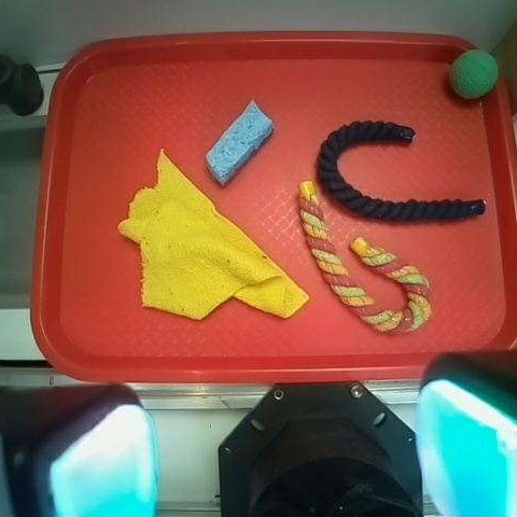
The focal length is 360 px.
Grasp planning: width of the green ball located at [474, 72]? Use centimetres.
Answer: Around 4.0 cm
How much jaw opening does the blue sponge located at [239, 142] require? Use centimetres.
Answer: Around 3.0 cm
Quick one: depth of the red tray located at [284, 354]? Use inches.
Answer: Around 10.9 in
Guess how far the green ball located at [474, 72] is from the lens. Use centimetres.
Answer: Around 28.0 cm
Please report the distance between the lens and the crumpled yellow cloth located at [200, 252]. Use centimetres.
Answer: Around 27.0 cm
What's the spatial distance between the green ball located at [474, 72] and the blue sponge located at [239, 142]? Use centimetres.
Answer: Around 20.2 cm
